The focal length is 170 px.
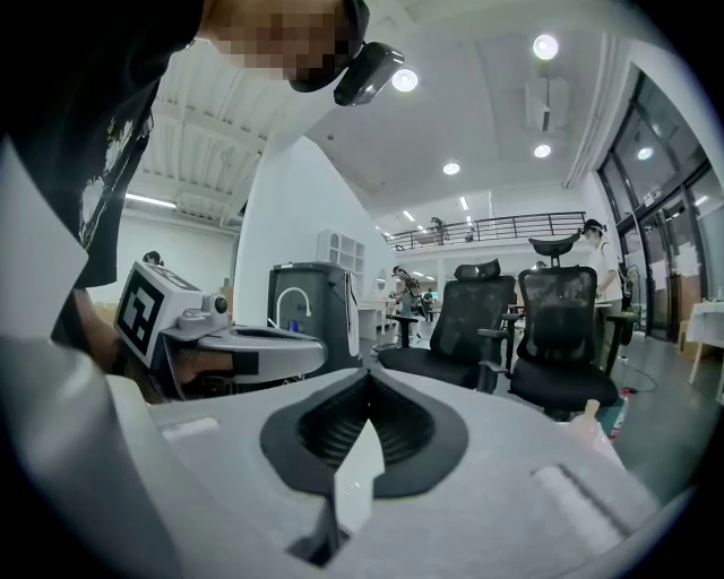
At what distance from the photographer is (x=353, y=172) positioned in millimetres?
5695

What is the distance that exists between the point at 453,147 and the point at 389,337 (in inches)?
228.01

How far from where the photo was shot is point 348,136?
4.058 meters

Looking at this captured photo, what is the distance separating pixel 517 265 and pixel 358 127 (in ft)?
20.857

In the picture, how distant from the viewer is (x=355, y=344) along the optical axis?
1.506 metres

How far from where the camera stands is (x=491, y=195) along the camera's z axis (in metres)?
4.949

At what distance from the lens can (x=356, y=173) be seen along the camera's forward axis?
226.24 inches

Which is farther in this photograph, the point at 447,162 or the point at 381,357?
the point at 447,162

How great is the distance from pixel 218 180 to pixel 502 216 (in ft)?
24.661

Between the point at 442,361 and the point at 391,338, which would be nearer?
the point at 442,361

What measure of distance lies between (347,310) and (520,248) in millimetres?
5577

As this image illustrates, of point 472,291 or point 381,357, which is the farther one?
point 472,291

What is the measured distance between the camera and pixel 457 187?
5451mm

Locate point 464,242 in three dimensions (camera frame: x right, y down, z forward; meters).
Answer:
(3.264, -1.451, 5.125)

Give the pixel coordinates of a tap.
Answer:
(306, 304)

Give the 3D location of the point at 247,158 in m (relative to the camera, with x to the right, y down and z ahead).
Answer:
(-1.597, -1.722, 1.717)

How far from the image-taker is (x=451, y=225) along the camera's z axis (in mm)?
5582

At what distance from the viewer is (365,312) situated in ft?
10.179
